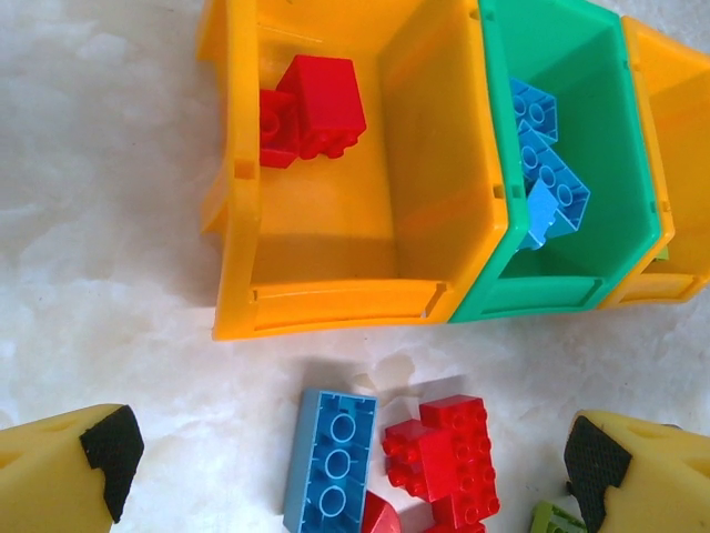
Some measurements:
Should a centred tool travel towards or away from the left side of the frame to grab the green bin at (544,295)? away from
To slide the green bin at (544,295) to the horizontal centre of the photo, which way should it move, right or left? left
